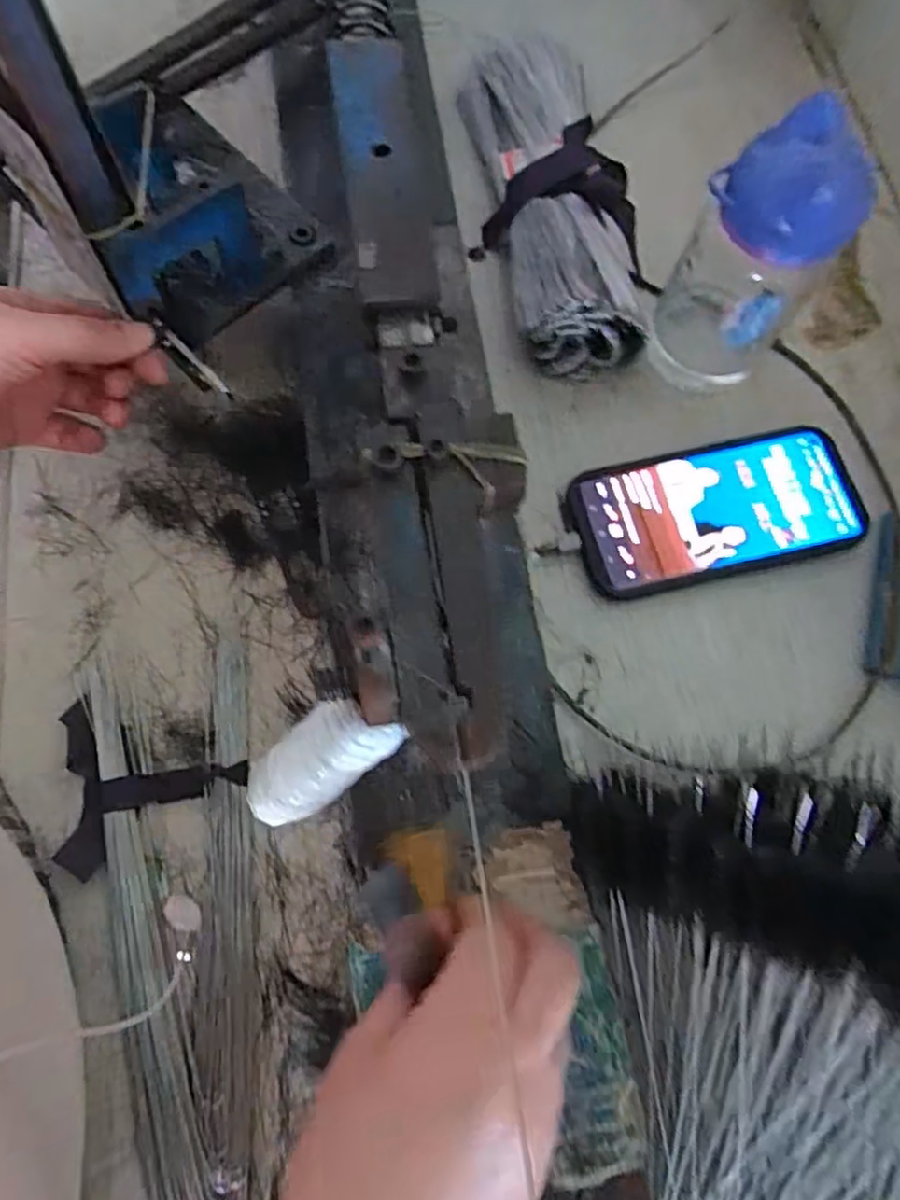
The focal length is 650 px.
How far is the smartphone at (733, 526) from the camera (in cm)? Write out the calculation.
Edge pixels: (579, 547), (854, 482)
True size across the line of sight: about 16.5 cm
Size in the image = sqrt((854 - 579)^2 + (547 - 482)^2) = 283 px
Depth = focal length * true size / size in the image = 650 * 16.5 / 283 = 37.9 cm
